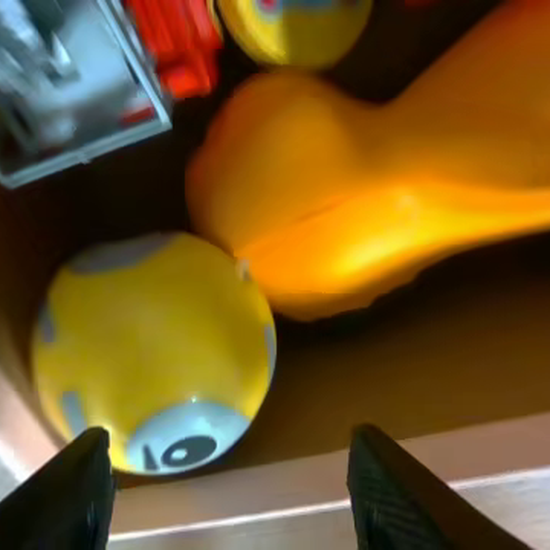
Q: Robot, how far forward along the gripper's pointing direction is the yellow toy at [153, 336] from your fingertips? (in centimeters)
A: Around 2.1 cm.
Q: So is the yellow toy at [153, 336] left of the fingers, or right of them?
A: Left.
